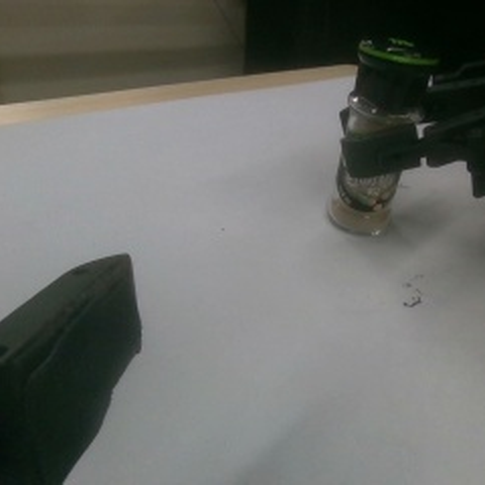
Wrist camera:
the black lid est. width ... 3.6 centimeters
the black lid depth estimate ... 21.6 centimeters
